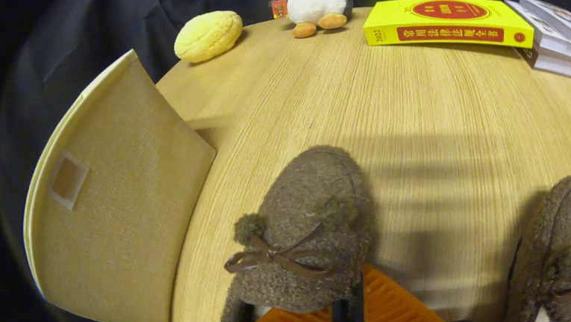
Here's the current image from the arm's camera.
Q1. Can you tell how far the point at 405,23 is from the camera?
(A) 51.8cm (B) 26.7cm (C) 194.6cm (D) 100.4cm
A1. B

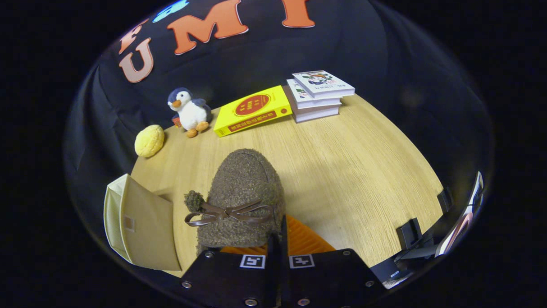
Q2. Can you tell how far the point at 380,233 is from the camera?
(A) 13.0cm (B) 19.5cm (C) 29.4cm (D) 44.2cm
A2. B

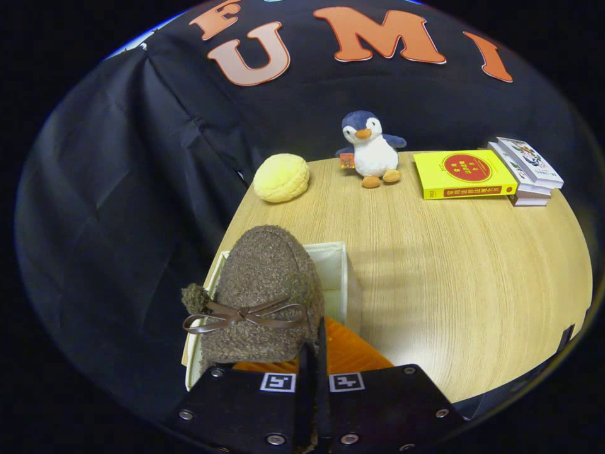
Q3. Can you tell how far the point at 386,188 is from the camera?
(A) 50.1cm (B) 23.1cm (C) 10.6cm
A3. A

